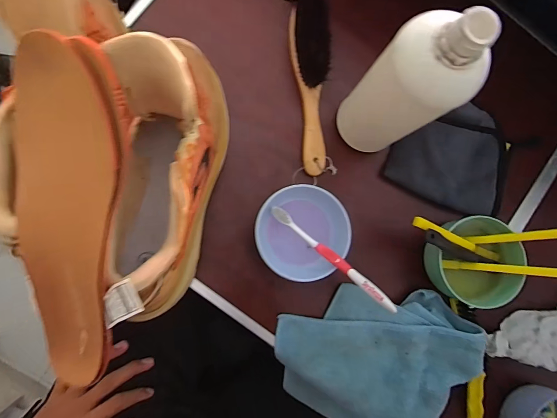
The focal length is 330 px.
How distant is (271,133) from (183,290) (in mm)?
236

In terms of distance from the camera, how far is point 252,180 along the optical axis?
1.465 feet

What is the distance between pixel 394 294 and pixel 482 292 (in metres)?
0.126

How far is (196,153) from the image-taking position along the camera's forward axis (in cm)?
34.9

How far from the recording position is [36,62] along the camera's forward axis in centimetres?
26.8

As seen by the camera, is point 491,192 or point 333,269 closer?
point 333,269

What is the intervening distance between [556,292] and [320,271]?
0.348 m

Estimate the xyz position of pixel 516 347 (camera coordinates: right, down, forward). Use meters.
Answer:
(0.324, 0.188, 0.449)

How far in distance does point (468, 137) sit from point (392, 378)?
326 millimetres

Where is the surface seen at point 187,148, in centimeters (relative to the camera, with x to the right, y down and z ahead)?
(-9.4, -6.3, 34.3)

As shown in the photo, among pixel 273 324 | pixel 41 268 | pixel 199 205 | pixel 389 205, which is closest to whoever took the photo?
pixel 41 268

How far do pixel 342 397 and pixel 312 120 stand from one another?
35.5 cm

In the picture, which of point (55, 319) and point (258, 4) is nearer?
point (55, 319)

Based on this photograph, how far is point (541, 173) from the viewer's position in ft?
1.576

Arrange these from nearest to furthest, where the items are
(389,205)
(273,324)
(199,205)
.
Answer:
(199,205)
(273,324)
(389,205)

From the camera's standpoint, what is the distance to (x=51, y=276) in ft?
0.941

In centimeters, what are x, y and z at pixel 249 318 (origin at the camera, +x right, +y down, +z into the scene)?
(-3.7, 14.0, 42.2)

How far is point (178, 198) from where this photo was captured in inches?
12.53

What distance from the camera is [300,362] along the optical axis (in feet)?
1.351

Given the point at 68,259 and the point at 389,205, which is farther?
the point at 389,205

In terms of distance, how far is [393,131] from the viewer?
383mm

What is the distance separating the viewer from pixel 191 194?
0.341 meters

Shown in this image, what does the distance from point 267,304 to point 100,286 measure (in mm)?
211
